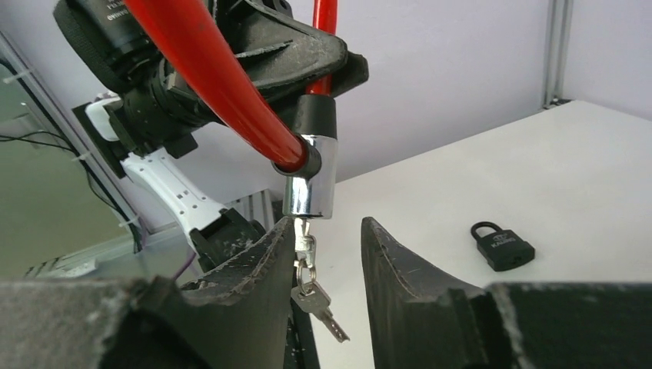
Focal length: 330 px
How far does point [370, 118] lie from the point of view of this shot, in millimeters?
739mm.
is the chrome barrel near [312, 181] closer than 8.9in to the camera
Yep.
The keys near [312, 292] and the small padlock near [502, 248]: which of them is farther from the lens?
The small padlock.
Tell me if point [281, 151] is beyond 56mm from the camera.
Yep.
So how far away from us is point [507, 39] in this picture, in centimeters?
72.1cm.
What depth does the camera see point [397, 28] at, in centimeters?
65.9cm.
